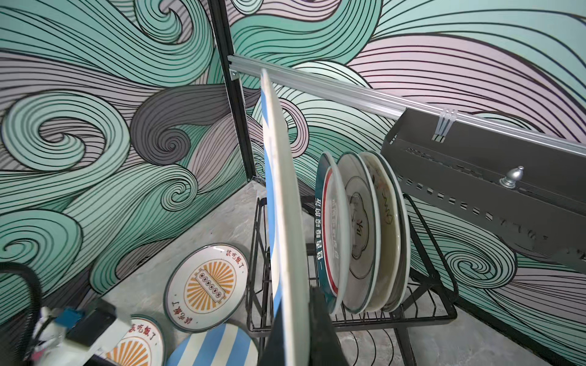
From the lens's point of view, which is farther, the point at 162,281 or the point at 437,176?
the point at 162,281

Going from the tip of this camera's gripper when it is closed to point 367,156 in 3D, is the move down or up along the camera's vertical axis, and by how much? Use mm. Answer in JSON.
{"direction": "up", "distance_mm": 79}

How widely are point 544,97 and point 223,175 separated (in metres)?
0.765

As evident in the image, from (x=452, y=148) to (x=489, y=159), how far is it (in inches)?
1.93

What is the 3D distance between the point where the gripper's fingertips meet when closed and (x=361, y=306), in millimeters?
161

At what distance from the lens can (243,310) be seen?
48.1cm

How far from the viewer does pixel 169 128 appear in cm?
53.0

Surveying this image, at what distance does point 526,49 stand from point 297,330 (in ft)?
1.317

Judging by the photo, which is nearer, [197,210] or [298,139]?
[298,139]

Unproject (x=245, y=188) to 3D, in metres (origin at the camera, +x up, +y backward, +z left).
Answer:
(-0.030, -0.757, 0.204)

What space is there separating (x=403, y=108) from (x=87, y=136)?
60.5 centimetres

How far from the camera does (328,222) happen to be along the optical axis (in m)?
0.293

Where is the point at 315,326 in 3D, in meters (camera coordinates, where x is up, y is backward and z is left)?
(-0.042, -0.063, -0.004)

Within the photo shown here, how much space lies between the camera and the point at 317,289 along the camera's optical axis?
0.257ft

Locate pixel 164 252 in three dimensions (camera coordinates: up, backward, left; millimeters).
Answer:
(-191, -581, 389)

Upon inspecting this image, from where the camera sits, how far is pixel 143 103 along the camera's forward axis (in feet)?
1.519

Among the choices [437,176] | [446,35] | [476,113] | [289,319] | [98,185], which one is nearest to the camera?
[289,319]

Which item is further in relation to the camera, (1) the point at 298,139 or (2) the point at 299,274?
(1) the point at 298,139

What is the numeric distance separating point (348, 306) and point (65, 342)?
28.6 centimetres

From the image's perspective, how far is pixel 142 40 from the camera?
421 millimetres

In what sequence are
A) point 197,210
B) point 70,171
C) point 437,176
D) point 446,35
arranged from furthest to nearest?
point 197,210 > point 70,171 > point 446,35 > point 437,176

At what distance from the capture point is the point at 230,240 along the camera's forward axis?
609 millimetres

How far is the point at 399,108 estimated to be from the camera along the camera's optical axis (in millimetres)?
358

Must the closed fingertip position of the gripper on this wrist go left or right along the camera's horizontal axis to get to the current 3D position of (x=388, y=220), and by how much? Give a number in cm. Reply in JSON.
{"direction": "right", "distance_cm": 8.9}

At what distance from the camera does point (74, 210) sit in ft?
1.444

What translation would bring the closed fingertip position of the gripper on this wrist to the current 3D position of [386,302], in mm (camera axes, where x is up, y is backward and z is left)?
(-71, -124, -91)

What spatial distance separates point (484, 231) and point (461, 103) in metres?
0.257
